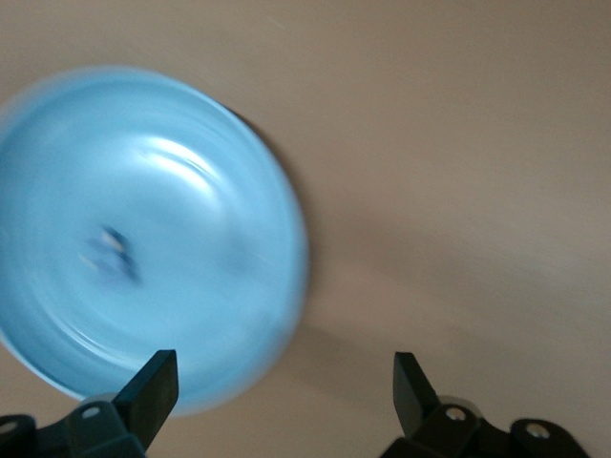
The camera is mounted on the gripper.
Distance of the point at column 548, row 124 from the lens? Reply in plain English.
The camera is separated from the point at column 548, row 124 by 21.1 centimetres.
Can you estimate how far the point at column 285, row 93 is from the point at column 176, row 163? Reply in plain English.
The real-world distance between the point at column 176, row 163 and the point at column 285, row 93 is approximately 7.8 centimetres.
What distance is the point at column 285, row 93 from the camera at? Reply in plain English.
The point at column 285, row 93 sits 21.5 centimetres from the camera.
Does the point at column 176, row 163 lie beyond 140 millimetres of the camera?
Yes.
